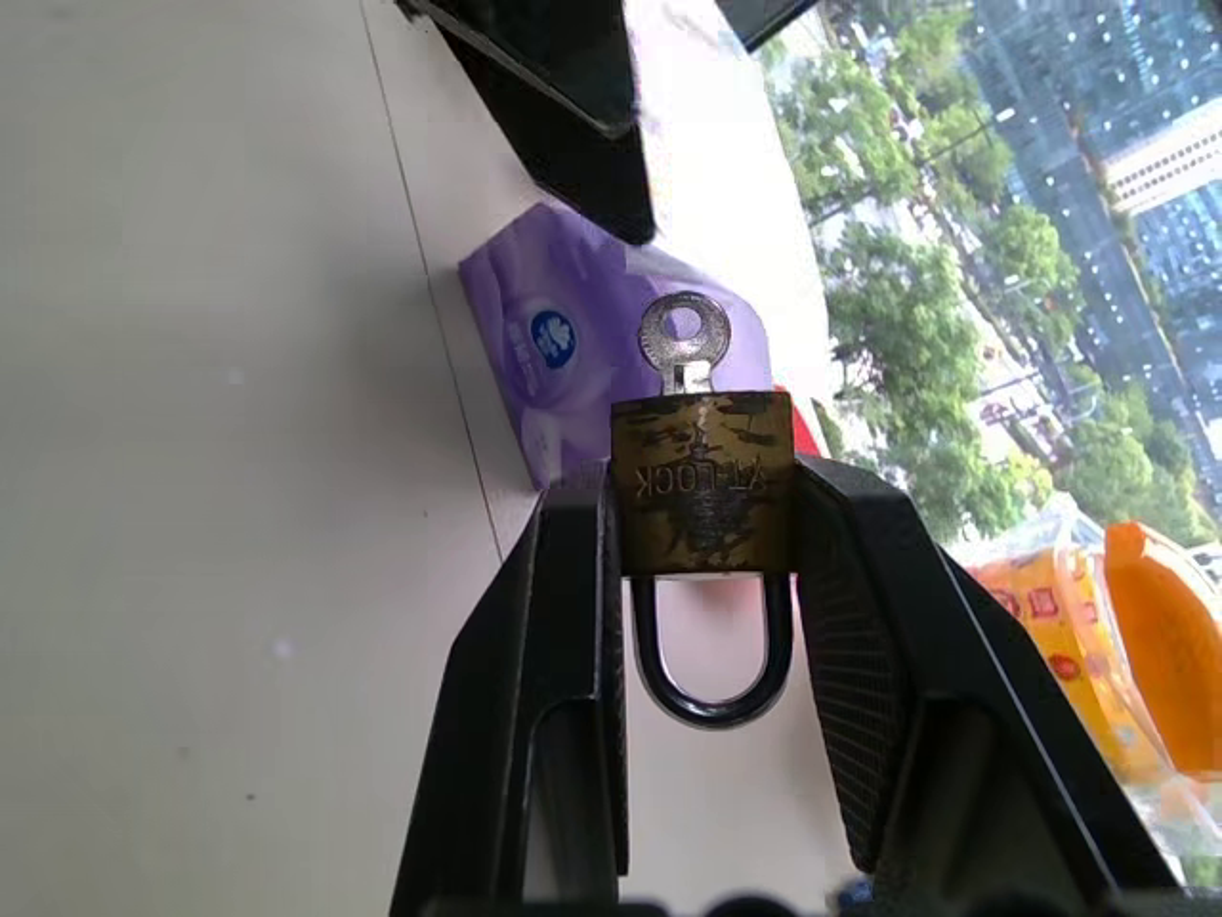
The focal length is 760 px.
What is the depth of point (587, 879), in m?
0.067
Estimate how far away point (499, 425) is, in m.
0.346
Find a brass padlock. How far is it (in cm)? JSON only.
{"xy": [699, 518], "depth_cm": 9.5}
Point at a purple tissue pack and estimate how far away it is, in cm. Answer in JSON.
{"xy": [573, 327], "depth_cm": 30.3}
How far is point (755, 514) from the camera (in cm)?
9.5
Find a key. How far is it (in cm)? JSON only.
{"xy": [676, 342], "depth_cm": 11.2}
